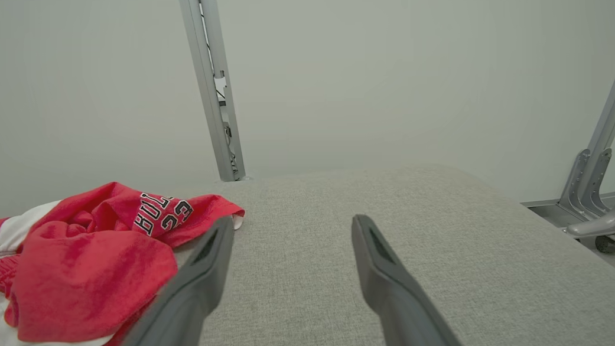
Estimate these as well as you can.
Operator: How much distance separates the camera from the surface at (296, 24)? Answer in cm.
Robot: 61.9 cm
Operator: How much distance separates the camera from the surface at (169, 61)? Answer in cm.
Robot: 60.9 cm
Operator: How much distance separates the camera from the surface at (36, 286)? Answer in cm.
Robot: 16.3 cm
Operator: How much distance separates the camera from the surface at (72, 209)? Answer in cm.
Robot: 25.7 cm
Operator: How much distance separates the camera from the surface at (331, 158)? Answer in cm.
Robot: 76.6 cm
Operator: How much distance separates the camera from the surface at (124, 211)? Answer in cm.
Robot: 25.3 cm
